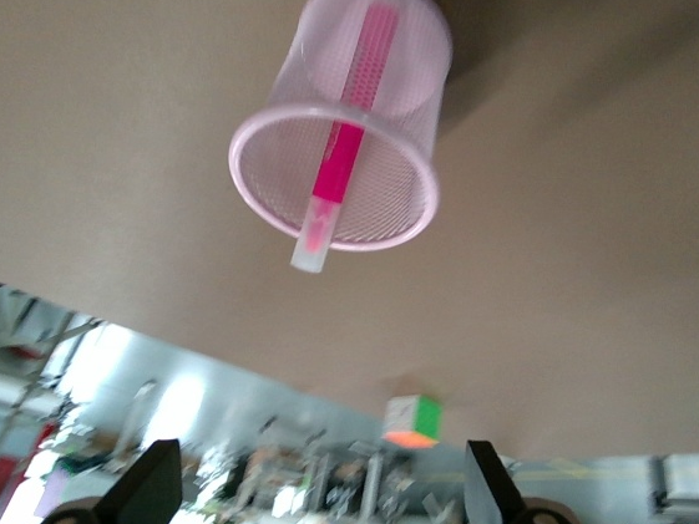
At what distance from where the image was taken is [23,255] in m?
0.56

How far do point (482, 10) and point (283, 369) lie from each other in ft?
1.99

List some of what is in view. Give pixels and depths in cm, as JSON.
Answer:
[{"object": "pink marker", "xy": [343, 164], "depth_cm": 22.1}]

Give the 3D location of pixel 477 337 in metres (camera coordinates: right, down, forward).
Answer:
(0.137, 0.081, 0.513)

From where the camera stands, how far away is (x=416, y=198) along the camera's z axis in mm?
223

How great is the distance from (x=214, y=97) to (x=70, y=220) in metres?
0.26

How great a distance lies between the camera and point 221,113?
1.004 feet

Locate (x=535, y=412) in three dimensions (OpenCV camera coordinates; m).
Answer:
(0.270, 0.219, 0.692)

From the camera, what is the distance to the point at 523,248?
1.197 feet

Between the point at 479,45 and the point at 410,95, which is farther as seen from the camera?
the point at 479,45

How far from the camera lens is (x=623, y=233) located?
328 mm

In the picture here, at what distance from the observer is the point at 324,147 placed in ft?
0.82

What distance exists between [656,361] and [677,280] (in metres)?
0.16

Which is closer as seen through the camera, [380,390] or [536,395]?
[536,395]

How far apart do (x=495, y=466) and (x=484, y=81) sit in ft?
0.64

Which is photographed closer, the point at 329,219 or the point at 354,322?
the point at 329,219

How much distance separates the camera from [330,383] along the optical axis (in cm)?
75.7

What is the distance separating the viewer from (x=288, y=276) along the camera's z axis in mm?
476
